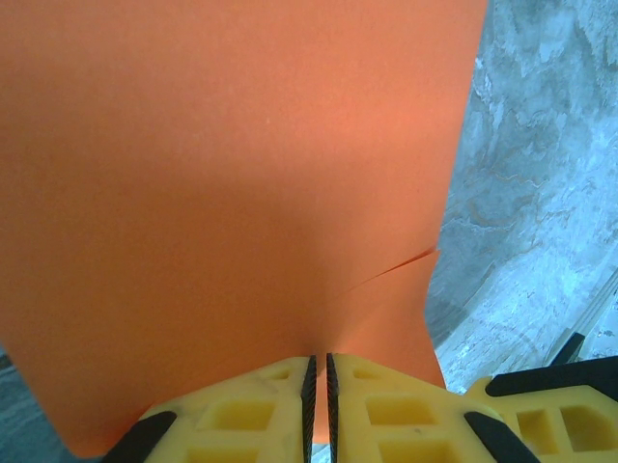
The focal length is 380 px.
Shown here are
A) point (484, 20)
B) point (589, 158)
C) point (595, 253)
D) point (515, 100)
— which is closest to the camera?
point (484, 20)

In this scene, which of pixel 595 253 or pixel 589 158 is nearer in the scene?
pixel 589 158

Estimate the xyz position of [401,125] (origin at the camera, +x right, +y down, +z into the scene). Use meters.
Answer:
(0.020, -0.024, 0.085)

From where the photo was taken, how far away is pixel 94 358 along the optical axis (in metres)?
0.056

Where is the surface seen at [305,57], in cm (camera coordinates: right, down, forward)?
(-0.1, -2.9, 6.2)

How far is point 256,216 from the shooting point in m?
0.067

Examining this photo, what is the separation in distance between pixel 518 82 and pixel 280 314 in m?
0.101

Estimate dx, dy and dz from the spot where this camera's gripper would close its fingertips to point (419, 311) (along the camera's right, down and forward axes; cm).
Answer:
(3.3, -1.0, 2.9)

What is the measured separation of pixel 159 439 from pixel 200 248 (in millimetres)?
29

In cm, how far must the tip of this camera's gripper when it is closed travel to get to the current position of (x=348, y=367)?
1.6

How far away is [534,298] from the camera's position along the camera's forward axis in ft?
0.764

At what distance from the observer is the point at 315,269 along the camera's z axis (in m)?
0.082

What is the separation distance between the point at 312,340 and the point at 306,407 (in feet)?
0.067

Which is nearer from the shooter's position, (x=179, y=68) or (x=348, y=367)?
(x=179, y=68)

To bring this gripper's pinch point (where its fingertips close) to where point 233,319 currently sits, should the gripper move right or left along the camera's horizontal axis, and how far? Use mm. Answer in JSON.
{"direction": "left", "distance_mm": 17}

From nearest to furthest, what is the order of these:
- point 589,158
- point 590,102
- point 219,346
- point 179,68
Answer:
point 179,68 → point 219,346 → point 590,102 → point 589,158

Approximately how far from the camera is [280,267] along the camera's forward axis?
7.5 centimetres

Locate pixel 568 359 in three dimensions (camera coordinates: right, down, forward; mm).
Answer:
(279, 140, 411)

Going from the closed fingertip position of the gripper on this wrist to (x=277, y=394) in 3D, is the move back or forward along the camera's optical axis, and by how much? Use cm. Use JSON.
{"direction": "back", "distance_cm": 2.4}

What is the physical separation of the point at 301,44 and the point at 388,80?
0.078ft

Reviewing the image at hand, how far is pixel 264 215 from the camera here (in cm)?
6.8

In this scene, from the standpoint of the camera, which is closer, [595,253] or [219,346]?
[219,346]

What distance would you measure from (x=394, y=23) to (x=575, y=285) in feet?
1.087

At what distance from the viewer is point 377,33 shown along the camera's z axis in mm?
70

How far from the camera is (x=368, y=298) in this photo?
0.329 feet

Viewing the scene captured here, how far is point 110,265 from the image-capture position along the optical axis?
0.174 feet

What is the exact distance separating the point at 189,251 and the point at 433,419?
0.048 metres
